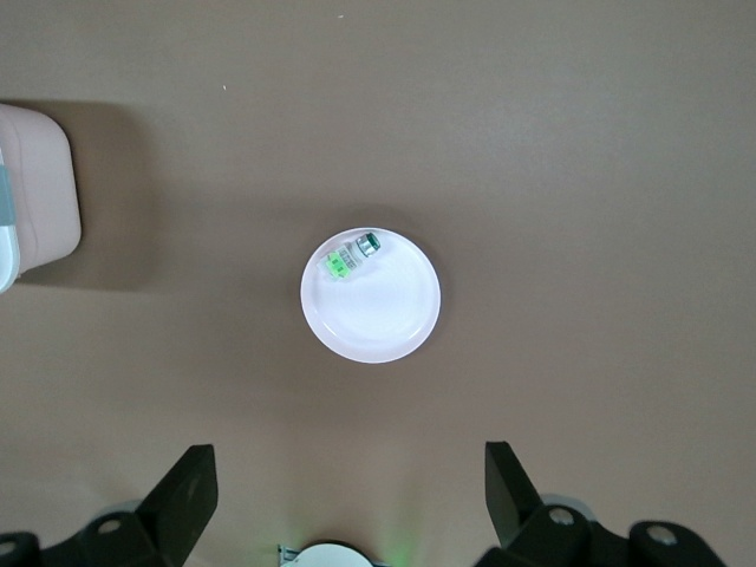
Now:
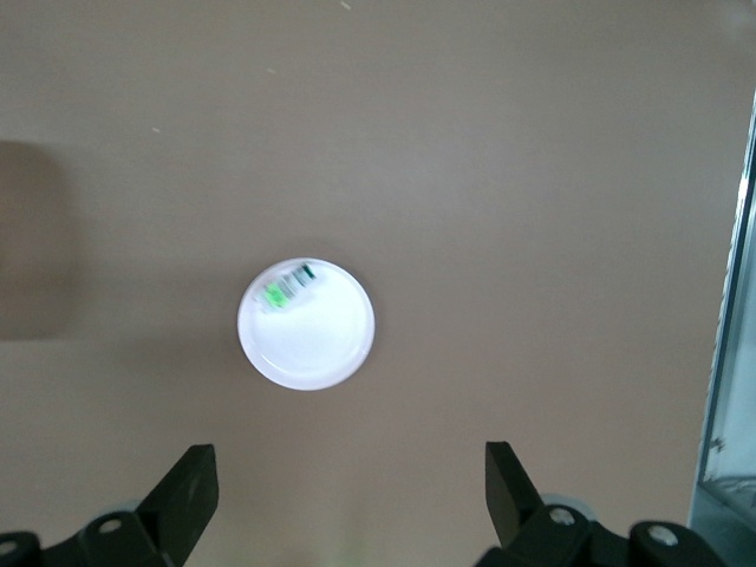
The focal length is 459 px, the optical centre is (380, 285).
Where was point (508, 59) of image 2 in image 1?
out of view
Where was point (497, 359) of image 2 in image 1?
[579, 352]
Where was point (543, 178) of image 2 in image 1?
[663, 144]
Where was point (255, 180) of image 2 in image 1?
[323, 140]
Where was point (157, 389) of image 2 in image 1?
[226, 344]
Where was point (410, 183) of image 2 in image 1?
[493, 146]
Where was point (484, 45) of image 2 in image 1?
out of view
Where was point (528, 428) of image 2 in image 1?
[608, 431]
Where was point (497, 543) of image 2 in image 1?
on the gripper
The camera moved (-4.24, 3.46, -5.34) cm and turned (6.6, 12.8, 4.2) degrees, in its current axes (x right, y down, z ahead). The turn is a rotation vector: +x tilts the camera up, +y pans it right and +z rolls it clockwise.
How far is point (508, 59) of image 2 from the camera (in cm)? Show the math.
Same point in image 1: out of view, so can't triangulate
Depth ≈ 62.3 cm
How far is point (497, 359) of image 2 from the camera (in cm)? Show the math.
Same point in image 1: (579, 352)
Lens distortion: small
Corrected for the turn = (579, 352) rotated by (-6.6, -12.8, -4.2) degrees = (475, 390)
Disparity in y = 390 - 359 = 31 px
Pixels from centre = 390 - 285 = 105 px
Depth = (focal length × move down - pixels from centre × move ahead) / disparity = (459 × 3.46 - 105 × (-5.34)) / 31 = (1588.14 - (-560.7)) / 31 = 2148.84 / 31 = 69.3 cm
